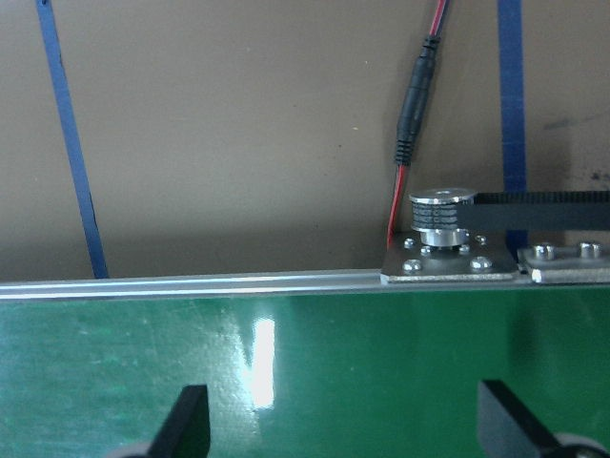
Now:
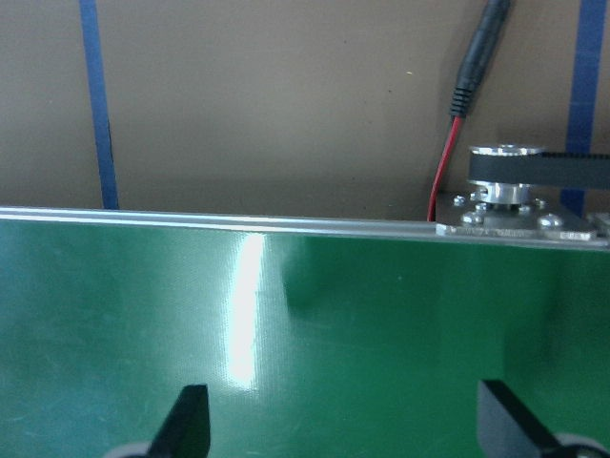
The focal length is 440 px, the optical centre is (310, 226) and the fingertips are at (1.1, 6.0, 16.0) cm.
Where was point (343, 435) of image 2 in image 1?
out of view
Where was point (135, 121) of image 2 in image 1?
[115, 191]
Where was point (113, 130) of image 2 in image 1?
[95, 201]
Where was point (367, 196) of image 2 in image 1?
[330, 241]
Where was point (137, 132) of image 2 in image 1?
[117, 201]
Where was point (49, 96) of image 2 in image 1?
[34, 175]
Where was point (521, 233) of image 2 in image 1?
[454, 277]
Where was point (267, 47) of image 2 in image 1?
[226, 115]
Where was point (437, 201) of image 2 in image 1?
[391, 244]
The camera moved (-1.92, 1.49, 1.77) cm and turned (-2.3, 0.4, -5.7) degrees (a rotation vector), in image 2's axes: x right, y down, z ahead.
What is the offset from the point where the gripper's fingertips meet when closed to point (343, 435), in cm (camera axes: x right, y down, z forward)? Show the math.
Match in image 1: out of view, so can't triangulate
Estimated depth ≈ 17.3 cm
Right of the camera = (x - centre x) * depth / focal length = (343 - 310) * 17.3 / 440 = 1.3 cm
Down from the camera = (y - centre y) * depth / focal length = (435 - 226) * 17.3 / 440 = 8.2 cm
Offset = (right, down, depth) - fingertips = (1.3, 8.2, 17.3) - (1.1, 6.0, 16.0) = (0.2, 2.2, 1.3) cm
Would the fingertips close on that exact spot? no
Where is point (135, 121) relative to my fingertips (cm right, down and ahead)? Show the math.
Match in image 1: (115, 191)
Lens distortion: small
With the camera's turn undone = (115, 191) rotated by (2.3, -0.4, 5.7) degrees = (116, 154)
Shift in y = 154 - 121 = 33 px
Pixels from centre = 154 - 226 = -72 px
Depth = (focal length * move down - pixels from centre * move ahead) / shift = (440 * 1.49 - (-72) * 1.77) / 33 = (655.6 - (-127.44)) / 33 = 783.04 / 33 = 23.7 cm
Right of the camera = (x - centre x) * depth / focal length = (135 - 310) * 23.7 / 440 = -9.4 cm
Down from the camera = (y - centre y) * depth / focal length = (121 - 226) * 23.7 / 440 = -5.7 cm
Offset = (right, down, depth) - fingertips = (-9.4, -5.7, 23.7) - (1.1, 6.0, 16.0) = (-10.5, -11.7, 7.7) cm
Would the fingertips close on that exact spot? no
